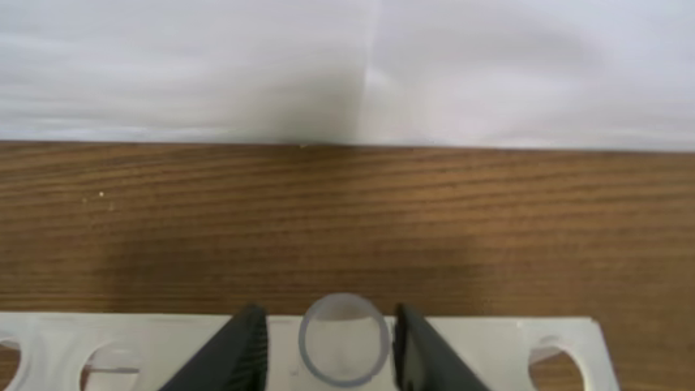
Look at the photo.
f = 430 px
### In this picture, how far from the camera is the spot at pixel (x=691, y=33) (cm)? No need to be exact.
21 centimetres

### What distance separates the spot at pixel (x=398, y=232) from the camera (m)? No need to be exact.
0.24 metres

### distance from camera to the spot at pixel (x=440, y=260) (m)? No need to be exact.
0.23 metres

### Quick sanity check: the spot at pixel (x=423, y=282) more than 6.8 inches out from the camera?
yep

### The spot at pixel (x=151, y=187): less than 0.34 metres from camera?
yep

